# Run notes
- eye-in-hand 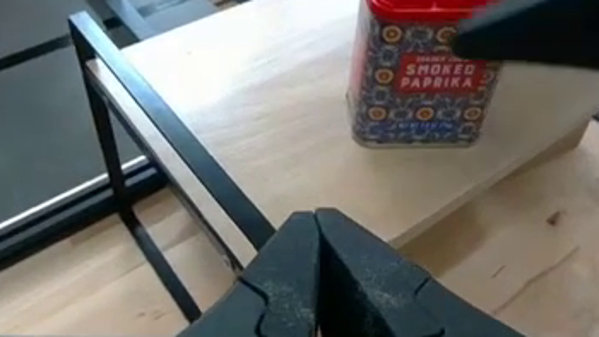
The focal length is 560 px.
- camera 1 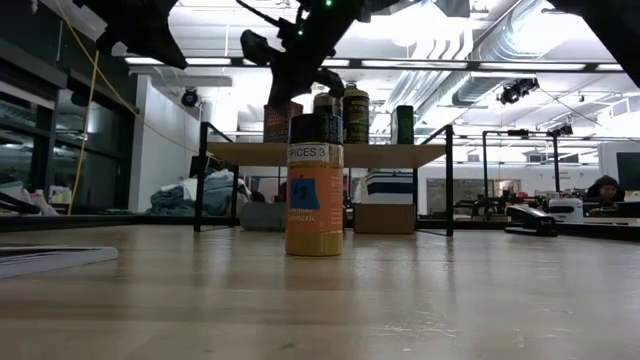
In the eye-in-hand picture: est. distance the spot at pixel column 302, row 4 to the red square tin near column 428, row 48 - 15 cm
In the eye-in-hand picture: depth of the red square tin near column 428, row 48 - 24 cm
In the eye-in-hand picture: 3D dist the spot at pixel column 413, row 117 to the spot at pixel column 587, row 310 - 22 cm
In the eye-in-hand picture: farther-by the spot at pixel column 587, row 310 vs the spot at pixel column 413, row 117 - 13 cm
